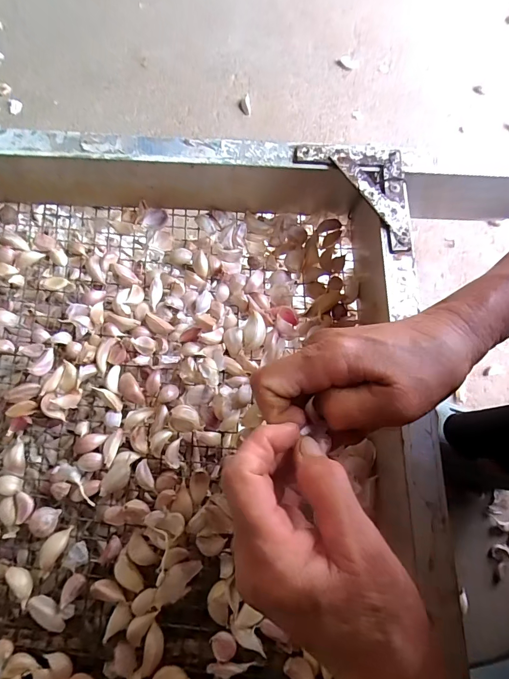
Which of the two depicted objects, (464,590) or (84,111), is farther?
(84,111)

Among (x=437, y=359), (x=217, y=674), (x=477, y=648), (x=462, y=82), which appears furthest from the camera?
(x=462, y=82)

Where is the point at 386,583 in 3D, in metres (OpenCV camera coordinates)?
(0.056, 0.103, 0.160)

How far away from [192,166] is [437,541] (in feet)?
1.145

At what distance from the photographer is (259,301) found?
0.354m

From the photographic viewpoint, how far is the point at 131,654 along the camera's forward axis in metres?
0.284

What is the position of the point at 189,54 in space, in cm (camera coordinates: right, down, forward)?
(-10.5, -46.2, 59.3)

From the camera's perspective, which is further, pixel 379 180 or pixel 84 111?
pixel 84 111

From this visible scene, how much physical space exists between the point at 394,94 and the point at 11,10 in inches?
24.49

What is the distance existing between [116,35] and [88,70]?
85 millimetres

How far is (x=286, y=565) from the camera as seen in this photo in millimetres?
157

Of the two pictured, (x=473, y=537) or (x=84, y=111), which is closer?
(x=473, y=537)

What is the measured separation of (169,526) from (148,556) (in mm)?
31

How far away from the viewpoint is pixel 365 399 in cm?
19.8

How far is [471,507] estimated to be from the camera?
45.6 centimetres

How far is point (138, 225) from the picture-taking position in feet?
1.237

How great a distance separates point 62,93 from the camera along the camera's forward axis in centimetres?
53.8

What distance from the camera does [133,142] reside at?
30.6cm

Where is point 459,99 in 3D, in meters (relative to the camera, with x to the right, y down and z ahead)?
(0.359, -0.420, 0.643)

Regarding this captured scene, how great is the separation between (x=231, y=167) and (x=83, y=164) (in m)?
0.126

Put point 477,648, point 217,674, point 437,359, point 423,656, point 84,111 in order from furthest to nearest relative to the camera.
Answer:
point 84,111 → point 477,648 → point 217,674 → point 437,359 → point 423,656

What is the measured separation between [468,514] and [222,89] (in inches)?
27.16

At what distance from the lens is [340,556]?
0.527 feet
